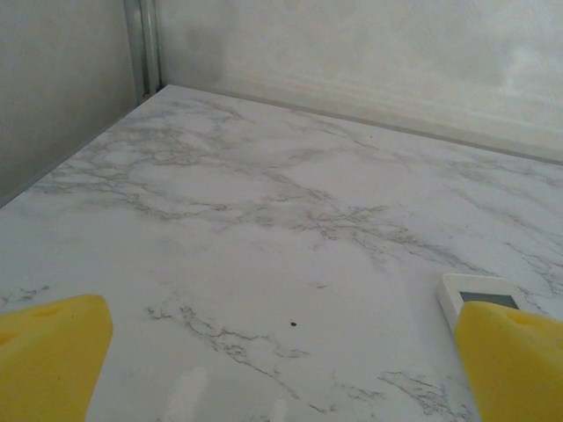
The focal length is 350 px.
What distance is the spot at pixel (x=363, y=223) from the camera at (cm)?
29.3 cm
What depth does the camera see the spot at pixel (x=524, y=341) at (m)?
0.070 m
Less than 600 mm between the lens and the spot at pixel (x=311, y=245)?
yep
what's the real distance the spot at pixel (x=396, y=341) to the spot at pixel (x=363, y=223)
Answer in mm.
108 mm
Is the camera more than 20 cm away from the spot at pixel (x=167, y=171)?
yep
